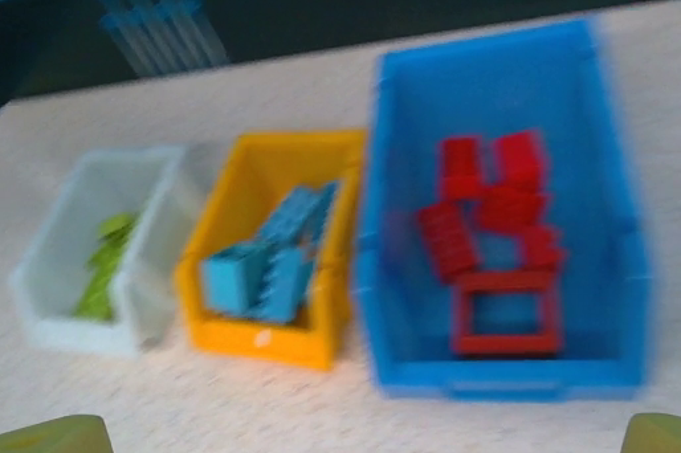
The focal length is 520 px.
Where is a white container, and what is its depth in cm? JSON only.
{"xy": [92, 198], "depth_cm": 49.1}
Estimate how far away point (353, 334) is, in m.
0.400
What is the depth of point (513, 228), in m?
0.388
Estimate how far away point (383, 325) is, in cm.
30.4
